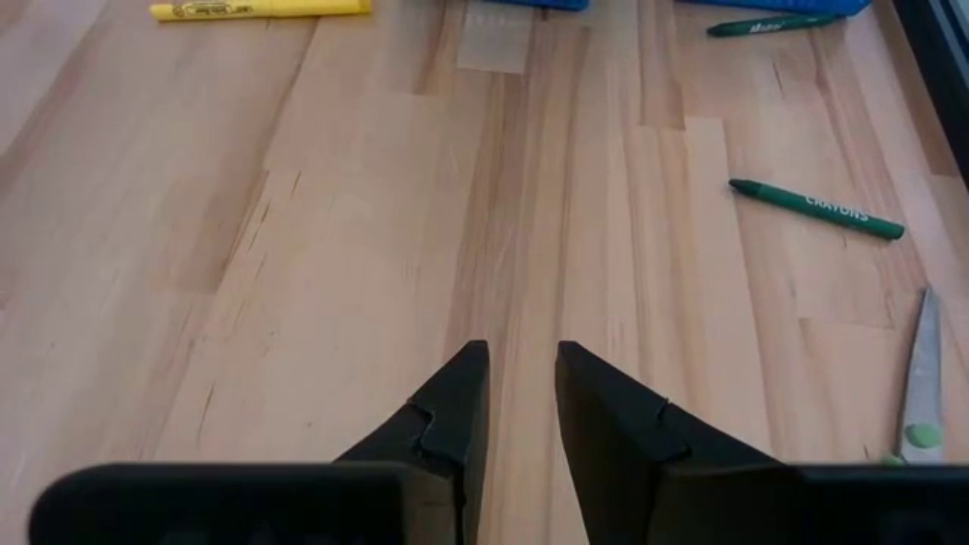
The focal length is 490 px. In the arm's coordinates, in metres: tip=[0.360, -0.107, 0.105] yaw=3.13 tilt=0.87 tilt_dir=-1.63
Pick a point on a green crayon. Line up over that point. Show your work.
Green crayon: pixel (845, 217)
Where the gripper would land: (493, 445)
Error right in the image ≈ 0.186 m
Error up in the image ≈ 0.113 m
Image right, in the arm's axes = (cos(yaw), sin(yaw)) = (cos(3.13), sin(3.13)) = (-1.000, 0.012)
Image up, in the arm's axes = (-sin(yaw), cos(yaw)) = (-0.012, -1.000)
Move = error right × image right + error up × image up = 0.186 × (-1.000, 0.012) + 0.113 × (-0.012, -1.000) = (-0.187, -0.111) m
Goal = tip + move = (0.360, -0.107) + (-0.187, -0.111) = (0.173, -0.218) m
Length of the move = √((-0.187)² + (-0.111)²) = 0.217 m
Lined up before the move (within 0.02 m)? 0.217 ≥ 0.02, so no
